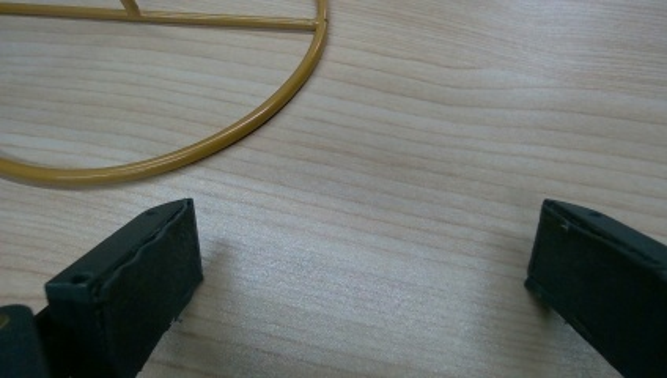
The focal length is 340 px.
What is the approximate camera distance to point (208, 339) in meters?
0.089

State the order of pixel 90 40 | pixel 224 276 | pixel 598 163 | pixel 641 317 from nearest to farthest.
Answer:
1. pixel 641 317
2. pixel 224 276
3. pixel 598 163
4. pixel 90 40

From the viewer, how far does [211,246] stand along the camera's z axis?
0.373 ft

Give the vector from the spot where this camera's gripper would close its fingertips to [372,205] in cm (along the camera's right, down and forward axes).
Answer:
(0.6, 0.0, 1.6)

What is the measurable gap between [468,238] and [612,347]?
58mm

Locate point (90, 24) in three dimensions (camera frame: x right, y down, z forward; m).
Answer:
(-0.123, -0.083, 0.172)

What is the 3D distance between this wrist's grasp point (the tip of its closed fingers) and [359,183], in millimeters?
22

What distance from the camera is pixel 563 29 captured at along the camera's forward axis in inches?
6.88

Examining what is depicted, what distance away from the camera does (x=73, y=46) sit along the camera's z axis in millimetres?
164

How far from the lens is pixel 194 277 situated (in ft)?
0.274

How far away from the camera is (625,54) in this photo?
0.166 meters

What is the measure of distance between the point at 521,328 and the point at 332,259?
0.212ft

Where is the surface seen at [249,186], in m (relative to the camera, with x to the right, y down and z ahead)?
(-0.032, -0.001, 0.132)

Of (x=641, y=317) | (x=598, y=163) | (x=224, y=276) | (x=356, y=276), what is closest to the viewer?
(x=641, y=317)

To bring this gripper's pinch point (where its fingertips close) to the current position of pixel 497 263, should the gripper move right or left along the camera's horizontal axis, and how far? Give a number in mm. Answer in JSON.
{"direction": "right", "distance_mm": 49}

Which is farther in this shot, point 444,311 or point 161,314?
point 444,311

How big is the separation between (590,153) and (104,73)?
215 millimetres

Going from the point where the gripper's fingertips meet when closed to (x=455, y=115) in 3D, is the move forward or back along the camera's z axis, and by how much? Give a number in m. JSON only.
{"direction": "forward", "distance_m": 0.036}

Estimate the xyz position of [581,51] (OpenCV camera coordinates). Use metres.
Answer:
(0.123, -0.068, 0.167)

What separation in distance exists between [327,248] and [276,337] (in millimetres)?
38

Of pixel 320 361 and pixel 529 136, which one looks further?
pixel 529 136

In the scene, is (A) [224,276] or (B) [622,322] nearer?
(B) [622,322]

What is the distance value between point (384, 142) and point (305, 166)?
34 millimetres

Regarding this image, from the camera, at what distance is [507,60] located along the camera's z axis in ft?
0.537

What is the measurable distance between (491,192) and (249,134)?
9.9cm

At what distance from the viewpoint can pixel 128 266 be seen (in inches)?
2.36

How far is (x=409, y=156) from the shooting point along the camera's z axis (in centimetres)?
13.9
